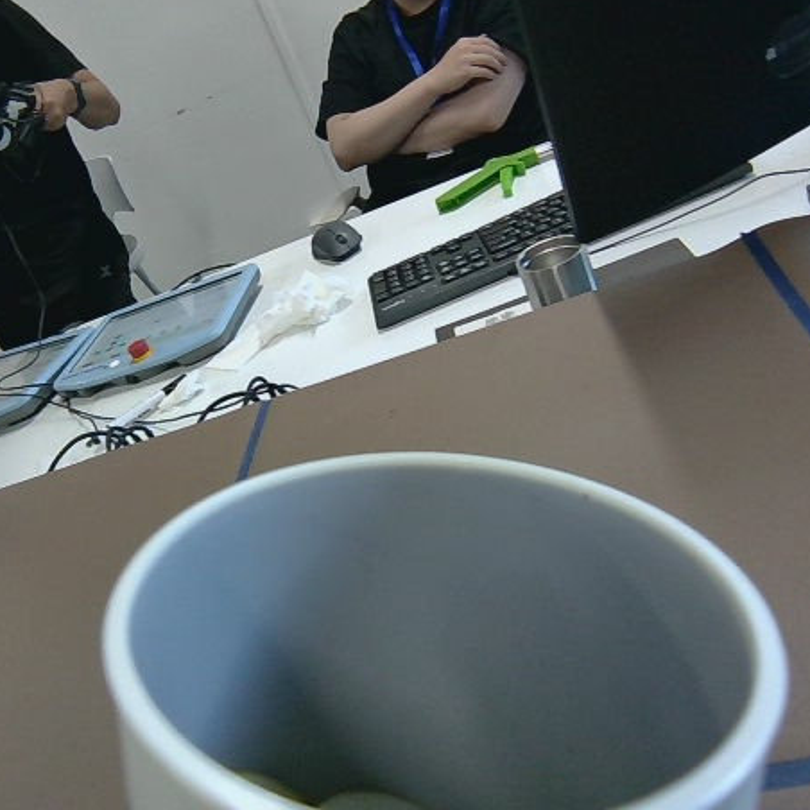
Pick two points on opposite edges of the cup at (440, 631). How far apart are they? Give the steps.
Real size ≈ 8.8 cm
Opposite edges: (104, 631), (776, 631)
Size in the image = 776 - 104 = 672 px
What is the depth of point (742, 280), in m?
0.566
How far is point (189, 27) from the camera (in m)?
2.363
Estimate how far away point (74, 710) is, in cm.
49.5
